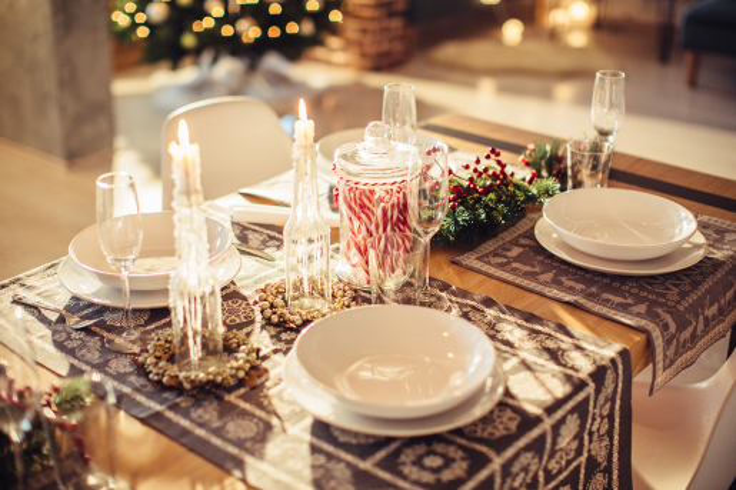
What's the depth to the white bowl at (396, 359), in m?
It's 1.377 m away.

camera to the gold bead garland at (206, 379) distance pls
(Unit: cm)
Looks like 133.7 cm.

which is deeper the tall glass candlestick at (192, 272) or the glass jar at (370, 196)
Farther: the glass jar

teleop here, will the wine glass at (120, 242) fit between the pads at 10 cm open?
Yes

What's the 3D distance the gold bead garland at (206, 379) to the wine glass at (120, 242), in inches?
About 8.1 in apart.

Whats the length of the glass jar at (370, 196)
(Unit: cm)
Roughly 23.2 cm at its longest.

